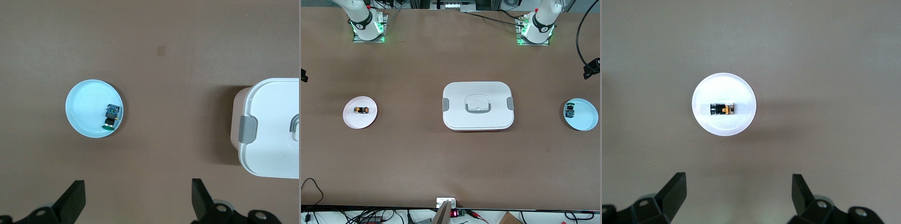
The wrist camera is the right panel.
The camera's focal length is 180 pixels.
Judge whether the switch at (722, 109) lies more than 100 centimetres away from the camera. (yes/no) No
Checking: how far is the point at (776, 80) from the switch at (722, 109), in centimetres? Approximately 17.6 centimetres
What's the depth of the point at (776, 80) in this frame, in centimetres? Approximately 52.5 centimetres
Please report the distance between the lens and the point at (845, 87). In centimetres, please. Approximately 53.2 centimetres
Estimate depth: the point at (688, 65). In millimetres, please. Approximately 514 millimetres
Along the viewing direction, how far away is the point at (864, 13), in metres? Approximately 0.488 metres
